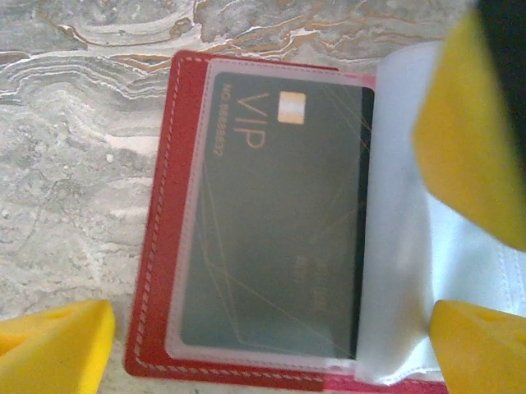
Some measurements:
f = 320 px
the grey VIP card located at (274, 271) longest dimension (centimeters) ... 9.2
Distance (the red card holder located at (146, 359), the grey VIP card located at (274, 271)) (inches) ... 1.8
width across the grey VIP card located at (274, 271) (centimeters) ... 5.4
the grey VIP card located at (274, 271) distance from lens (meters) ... 0.102
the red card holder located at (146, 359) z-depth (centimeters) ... 9.5
